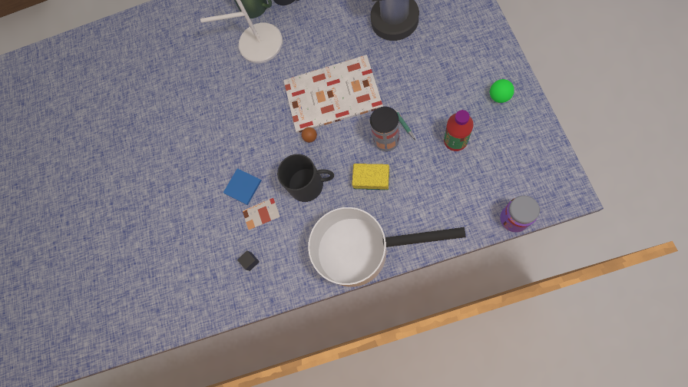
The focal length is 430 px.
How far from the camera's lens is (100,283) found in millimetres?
1097

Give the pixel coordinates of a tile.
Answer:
(242, 186)

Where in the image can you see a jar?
(520,213)

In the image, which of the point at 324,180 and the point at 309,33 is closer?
the point at 324,180

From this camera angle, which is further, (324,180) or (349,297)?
(349,297)

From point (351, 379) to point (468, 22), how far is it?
4.344 ft

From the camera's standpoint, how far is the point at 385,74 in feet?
3.776

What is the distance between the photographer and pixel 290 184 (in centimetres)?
109.6

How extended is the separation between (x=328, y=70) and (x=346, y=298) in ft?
3.184

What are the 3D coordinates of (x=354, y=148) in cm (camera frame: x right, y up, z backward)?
(2.6, 11.4, -110.4)

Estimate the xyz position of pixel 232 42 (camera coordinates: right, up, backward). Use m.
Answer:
(-0.321, 0.434, -1.247)

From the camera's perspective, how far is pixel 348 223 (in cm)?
104.7

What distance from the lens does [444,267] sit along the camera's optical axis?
1.750 meters

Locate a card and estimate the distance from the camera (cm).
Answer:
[261,213], 108.9 cm

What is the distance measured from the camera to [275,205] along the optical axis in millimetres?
1090

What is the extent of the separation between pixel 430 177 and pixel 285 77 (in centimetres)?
48.5

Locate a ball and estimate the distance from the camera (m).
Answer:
(309, 134), 1.090 m

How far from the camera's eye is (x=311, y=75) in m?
1.170

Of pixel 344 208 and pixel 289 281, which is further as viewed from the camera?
pixel 289 281

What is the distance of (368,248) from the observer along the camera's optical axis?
1.024 meters

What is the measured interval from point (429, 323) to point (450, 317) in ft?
0.134
